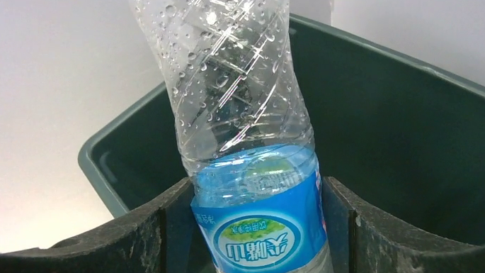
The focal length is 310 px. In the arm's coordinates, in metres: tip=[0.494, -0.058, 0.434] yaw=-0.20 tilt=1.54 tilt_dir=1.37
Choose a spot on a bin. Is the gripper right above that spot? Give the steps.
Bin: pixel (430, 136)
Going straight down, the gripper lands at: (257, 183)
Gap right in the picture ≈ 0.153 m
Gap up in the picture ≈ 0.122 m
Picture right, in the arm's axes = (cos(yaw), sin(yaw)) = (cos(-0.20), sin(-0.20)) = (0.980, -0.199)
Picture up, in the arm's axes = (-sin(yaw), cos(yaw)) = (0.199, 0.980)
Move = gap right × picture right + gap up × picture up = 0.153 × (0.980, -0.199) + 0.122 × (0.199, 0.980) = (0.174, 0.089) m
Goal = tip + move = (0.494, -0.058) + (0.174, 0.089) = (0.668, 0.031) m
Distance to move = √(0.174² + 0.089²) = 0.195 m
Lined up (within 0.02 m)? 0.195 ≥ 0.02, so no
